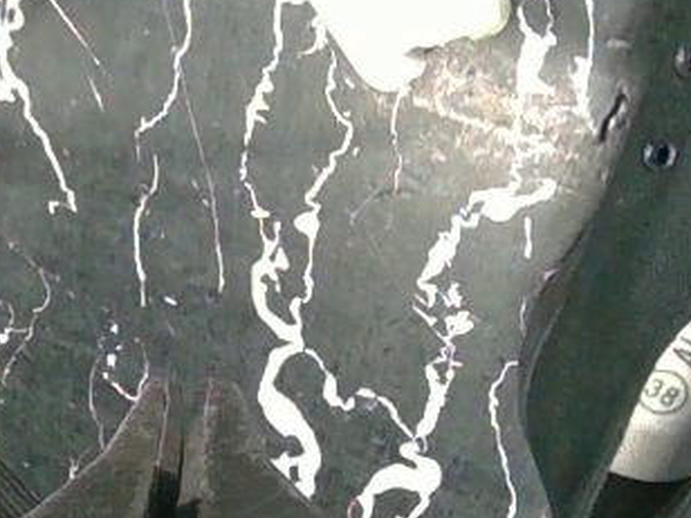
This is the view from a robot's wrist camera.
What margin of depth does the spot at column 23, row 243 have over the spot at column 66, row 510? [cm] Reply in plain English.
The extra depth of the spot at column 23, row 243 over the spot at column 66, row 510 is 23.4cm.
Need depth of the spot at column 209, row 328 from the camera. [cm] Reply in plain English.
From the viewpoint of this photo, the spot at column 209, row 328 is 31.7cm away.
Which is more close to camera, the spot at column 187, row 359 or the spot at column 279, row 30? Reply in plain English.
In the comparison between the spot at column 187, row 359 and the spot at column 279, row 30, the closer to the camera is the spot at column 279, row 30.
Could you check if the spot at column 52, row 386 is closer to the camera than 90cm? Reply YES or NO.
YES
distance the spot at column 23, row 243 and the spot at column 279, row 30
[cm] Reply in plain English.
The segment joining the spot at column 23, row 243 and the spot at column 279, row 30 has a length of 12.1cm.
